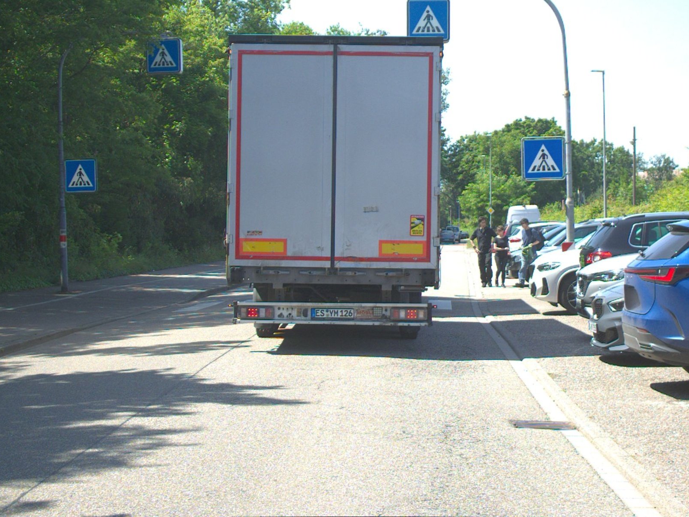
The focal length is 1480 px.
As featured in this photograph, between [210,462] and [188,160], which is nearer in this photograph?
[210,462]

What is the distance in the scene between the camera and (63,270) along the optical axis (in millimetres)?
38900

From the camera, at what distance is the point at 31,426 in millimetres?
11482

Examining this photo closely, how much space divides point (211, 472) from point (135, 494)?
0.79m

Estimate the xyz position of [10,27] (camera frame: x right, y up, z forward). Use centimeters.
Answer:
(-707, 486, 3122)

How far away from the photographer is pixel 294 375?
49.8 ft

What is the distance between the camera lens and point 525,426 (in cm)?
1195

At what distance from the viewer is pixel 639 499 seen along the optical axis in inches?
340

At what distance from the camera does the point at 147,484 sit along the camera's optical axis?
28.3ft

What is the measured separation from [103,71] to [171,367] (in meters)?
26.0

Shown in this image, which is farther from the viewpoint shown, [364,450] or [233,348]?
[233,348]

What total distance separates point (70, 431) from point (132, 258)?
3693 centimetres

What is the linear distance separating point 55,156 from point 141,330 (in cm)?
1778

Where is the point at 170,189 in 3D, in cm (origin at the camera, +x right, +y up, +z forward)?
(-689, 270, 5833)

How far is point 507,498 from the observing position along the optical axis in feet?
28.0

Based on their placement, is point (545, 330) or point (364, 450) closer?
point (364, 450)

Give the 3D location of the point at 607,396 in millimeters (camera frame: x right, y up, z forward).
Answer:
(2409, -1256, 13498)

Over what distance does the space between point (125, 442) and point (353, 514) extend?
117 inches

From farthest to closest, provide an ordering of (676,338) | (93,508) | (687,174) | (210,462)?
1. (687,174)
2. (676,338)
3. (210,462)
4. (93,508)

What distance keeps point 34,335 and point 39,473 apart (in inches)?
483

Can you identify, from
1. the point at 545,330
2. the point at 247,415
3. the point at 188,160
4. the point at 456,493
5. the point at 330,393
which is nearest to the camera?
the point at 456,493

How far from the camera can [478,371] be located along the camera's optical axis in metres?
16.7

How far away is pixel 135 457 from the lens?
31.4 feet
